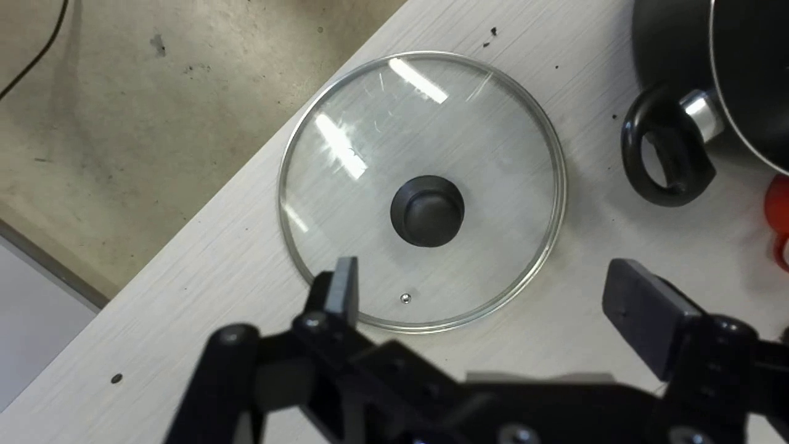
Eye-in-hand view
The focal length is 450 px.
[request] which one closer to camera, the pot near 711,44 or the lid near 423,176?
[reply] The pot.
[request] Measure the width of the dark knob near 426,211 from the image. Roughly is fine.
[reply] About 6 cm.
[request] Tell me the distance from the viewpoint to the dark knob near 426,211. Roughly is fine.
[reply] About 34 cm.
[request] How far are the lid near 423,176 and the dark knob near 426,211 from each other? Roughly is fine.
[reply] About 3 cm.
